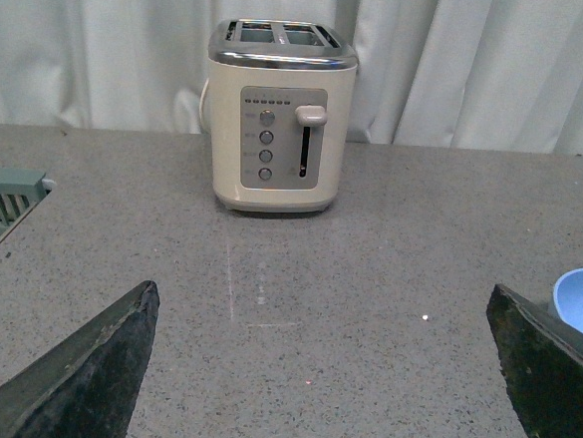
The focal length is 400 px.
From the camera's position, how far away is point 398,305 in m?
0.38

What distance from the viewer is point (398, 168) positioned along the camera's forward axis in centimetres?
64.1

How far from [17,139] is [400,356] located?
665 mm

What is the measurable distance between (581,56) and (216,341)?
2.284ft

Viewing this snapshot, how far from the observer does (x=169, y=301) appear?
35.6 centimetres

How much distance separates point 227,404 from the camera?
0.28 metres

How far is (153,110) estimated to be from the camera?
675mm

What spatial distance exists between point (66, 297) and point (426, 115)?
59.3 cm

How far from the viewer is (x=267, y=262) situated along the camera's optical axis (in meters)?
0.41

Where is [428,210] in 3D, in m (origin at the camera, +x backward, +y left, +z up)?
(-0.534, -0.182, 0.012)

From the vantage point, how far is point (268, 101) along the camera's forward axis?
1.302 feet

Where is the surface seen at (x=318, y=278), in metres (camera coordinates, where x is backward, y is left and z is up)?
(-0.400, -0.027, -0.060)

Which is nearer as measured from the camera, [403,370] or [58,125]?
[403,370]

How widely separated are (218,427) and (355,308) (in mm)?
160

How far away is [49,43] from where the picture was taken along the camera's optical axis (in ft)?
2.00

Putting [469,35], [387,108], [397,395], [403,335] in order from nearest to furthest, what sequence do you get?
1. [397,395]
2. [403,335]
3. [469,35]
4. [387,108]

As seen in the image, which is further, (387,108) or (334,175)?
(387,108)

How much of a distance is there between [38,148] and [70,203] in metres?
0.20

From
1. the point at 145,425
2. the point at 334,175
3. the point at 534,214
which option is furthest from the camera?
the point at 534,214

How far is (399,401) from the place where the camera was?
290 millimetres

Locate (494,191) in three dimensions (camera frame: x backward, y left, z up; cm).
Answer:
(-59.7, -30.3, 4.1)

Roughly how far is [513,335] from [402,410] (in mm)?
228

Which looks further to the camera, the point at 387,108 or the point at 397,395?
the point at 387,108
